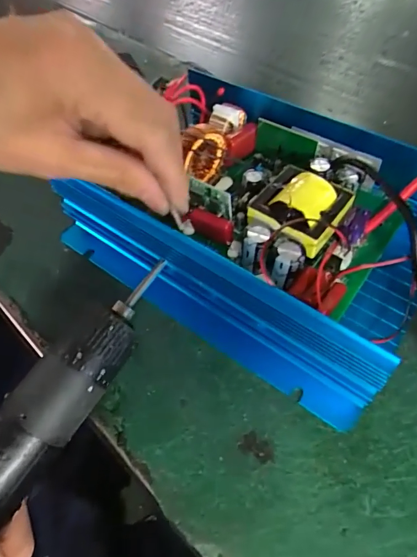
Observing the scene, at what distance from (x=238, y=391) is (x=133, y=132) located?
135 millimetres

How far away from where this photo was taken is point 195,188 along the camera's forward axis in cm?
22.6

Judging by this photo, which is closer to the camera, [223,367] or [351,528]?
[351,528]

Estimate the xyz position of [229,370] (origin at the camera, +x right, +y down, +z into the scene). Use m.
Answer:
(0.011, 0.049, 0.210)

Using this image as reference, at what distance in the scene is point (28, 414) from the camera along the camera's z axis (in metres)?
0.177

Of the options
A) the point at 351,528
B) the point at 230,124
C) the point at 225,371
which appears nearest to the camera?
the point at 351,528

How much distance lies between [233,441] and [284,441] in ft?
0.081

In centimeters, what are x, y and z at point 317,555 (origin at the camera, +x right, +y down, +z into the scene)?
(4.4, 11.3, 16.2)

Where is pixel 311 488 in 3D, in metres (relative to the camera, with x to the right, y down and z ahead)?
(0.046, 0.093, 0.177)

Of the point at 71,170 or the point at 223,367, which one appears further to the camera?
the point at 223,367

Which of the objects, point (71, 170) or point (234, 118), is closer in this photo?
point (71, 170)

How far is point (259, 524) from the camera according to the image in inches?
6.71

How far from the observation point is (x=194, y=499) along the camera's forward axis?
0.177 meters

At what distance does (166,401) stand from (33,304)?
107 millimetres

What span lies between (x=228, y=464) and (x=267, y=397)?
0.037 meters

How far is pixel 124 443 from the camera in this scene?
0.642 ft

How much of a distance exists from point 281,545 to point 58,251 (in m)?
0.212

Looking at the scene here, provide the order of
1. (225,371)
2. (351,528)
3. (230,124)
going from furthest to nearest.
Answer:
(230,124), (225,371), (351,528)

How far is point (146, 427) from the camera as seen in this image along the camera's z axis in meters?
0.198

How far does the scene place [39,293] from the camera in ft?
0.823

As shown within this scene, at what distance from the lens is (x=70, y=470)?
0.380m

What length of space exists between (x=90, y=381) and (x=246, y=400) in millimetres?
77

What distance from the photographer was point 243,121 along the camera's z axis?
0.270 meters
